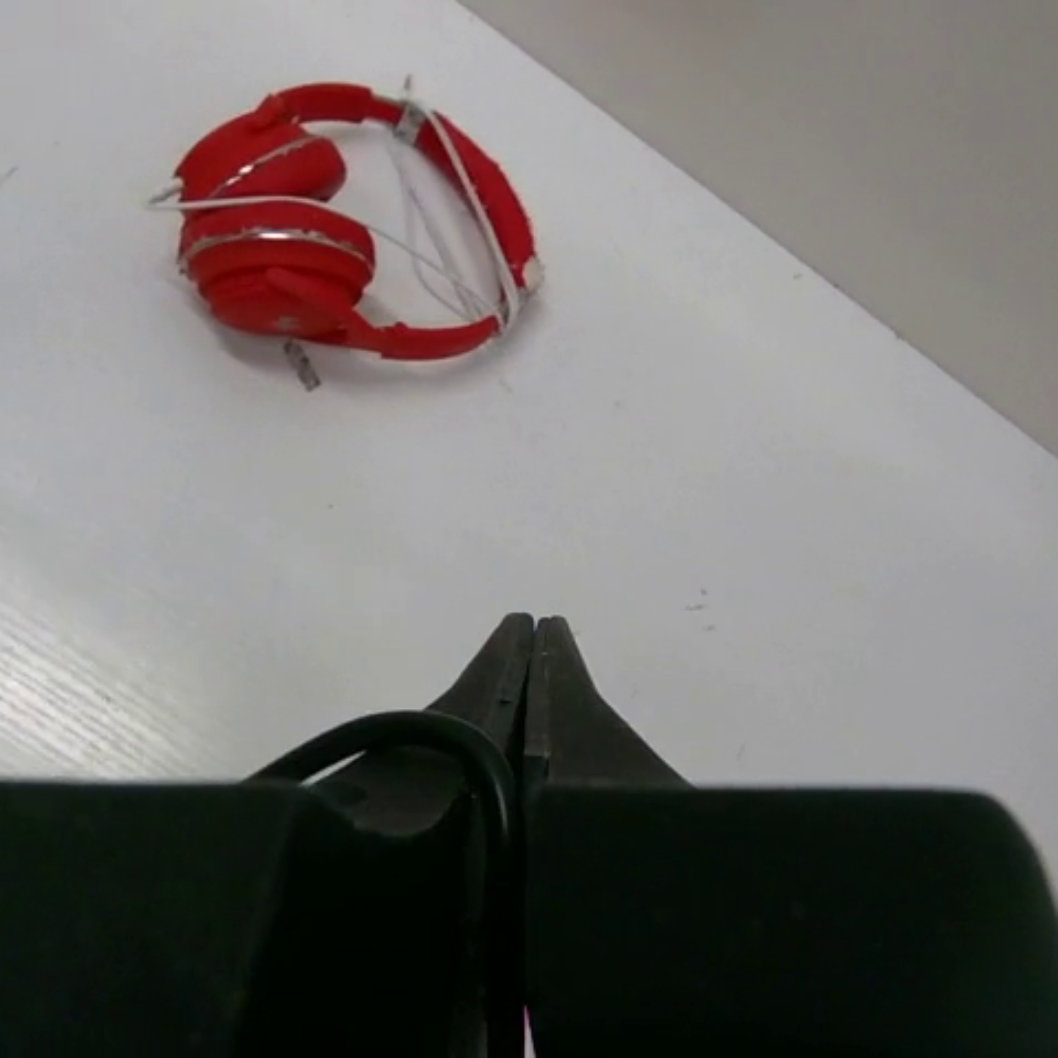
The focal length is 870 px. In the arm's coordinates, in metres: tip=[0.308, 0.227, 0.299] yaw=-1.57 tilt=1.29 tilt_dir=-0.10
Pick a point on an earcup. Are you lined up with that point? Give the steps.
Earcup: pixel (236, 247)
Where the gripper would land if lowered vertically: (346, 794)
Gap right in the picture ≈ -0.083 m
Gap up in the picture ≈ 0.232 m
Picture right, in the arm's axes = (cos(yaw), sin(yaw)) = (cos(-1.57), sin(-1.57)) = (0.001, -1.000)
Picture up, in the arm's axes = (-sin(yaw), cos(yaw)) = (1.000, 0.001)
Move = gap right × picture right + gap up × picture up = -0.083 × (0.001, -1.000) + 0.232 × (1.000, 0.001) = (0.232, 0.083) m
Target = tip + move = (0.308, 0.227) + (0.232, 0.083) = (0.540, 0.310) m
Length of the move = √(0.232² + 0.083²) = 0.246 m
Lined up (within 0.02 m)? 0.246 ≥ 0.02, so no
